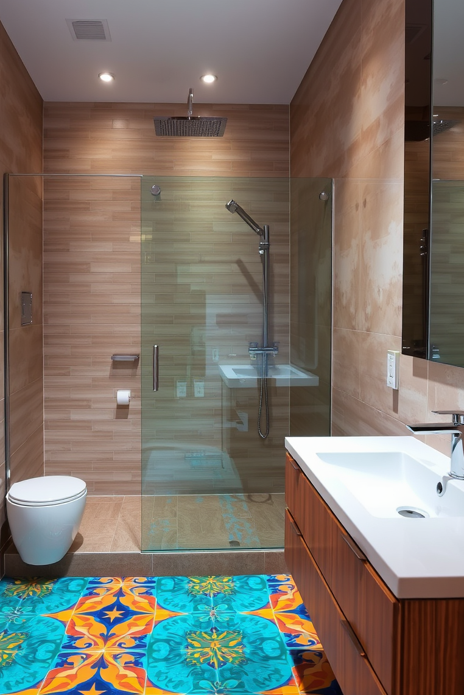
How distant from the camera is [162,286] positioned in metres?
2.77

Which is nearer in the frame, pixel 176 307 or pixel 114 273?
pixel 176 307

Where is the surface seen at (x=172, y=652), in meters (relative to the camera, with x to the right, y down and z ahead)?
(-0.23, 1.17, 2.14)

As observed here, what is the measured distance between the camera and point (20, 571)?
276cm

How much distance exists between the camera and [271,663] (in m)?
2.08

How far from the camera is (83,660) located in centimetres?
209

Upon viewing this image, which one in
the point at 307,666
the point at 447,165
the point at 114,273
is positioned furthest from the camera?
the point at 114,273

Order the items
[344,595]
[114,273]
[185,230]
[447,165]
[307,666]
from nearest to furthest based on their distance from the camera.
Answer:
[344,595], [447,165], [307,666], [185,230], [114,273]

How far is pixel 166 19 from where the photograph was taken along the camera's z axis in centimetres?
276

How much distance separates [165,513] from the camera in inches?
112

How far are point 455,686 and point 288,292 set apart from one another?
2.09 meters

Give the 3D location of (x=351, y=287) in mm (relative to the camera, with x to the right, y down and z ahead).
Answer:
(541, -270, 2573)

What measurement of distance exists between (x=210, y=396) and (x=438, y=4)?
184 cm

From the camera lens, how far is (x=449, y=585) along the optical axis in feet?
3.09

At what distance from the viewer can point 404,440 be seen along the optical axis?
1.89 meters

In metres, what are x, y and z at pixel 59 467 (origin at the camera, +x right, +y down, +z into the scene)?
(-1.18, 0.82, 3.80)

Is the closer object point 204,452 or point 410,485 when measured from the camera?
point 410,485

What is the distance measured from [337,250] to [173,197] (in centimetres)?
85

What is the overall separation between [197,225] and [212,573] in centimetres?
174

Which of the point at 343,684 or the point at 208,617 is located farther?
the point at 208,617

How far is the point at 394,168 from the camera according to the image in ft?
6.64

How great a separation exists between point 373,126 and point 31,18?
180cm

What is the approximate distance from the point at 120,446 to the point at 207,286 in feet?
5.14
